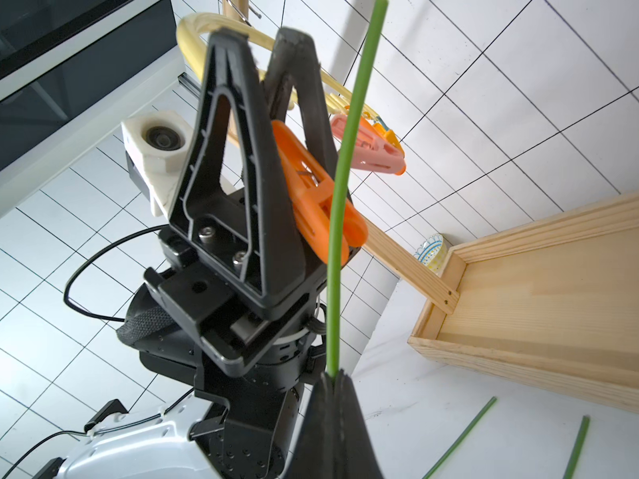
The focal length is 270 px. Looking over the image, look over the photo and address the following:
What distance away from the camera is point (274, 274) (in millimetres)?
100

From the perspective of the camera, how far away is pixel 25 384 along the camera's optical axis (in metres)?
0.609

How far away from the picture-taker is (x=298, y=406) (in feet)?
0.710

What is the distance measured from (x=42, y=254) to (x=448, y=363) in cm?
93.5

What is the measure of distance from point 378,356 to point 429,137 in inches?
20.48

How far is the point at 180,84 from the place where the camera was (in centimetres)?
89.4

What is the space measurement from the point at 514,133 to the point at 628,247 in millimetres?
212

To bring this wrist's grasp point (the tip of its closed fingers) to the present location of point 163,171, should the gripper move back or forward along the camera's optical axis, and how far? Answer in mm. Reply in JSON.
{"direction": "forward", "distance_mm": 63}

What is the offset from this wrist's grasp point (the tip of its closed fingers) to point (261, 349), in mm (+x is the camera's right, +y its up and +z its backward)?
(-30, 7, -21)

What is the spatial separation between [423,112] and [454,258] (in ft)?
0.993

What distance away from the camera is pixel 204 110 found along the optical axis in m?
0.094

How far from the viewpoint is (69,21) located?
1586mm

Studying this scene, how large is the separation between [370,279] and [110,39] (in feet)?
6.835

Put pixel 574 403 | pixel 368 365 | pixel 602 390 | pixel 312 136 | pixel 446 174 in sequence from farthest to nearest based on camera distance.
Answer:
pixel 368 365, pixel 446 174, pixel 574 403, pixel 602 390, pixel 312 136

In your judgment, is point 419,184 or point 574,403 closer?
point 574,403

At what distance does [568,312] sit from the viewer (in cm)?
34.2

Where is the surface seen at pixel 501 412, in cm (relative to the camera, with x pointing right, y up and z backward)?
(24.7, -21.7, -34.9)

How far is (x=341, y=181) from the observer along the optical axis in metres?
0.083

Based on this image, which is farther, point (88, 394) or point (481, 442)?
point (88, 394)

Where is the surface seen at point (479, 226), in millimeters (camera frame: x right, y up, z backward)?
(374, 28, -608)

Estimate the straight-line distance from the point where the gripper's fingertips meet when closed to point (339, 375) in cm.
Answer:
1.1

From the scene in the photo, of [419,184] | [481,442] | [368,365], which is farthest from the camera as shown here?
[368,365]

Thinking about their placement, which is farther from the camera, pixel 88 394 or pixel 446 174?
pixel 88 394

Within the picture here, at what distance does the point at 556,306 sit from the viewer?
0.362 metres

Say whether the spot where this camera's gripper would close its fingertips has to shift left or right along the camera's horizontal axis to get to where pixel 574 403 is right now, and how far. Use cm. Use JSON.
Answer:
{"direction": "right", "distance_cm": 28.1}

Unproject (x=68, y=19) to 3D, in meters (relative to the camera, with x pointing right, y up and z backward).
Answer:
(-1.418, 1.167, -1.591)

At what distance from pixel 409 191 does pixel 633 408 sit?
0.504 metres
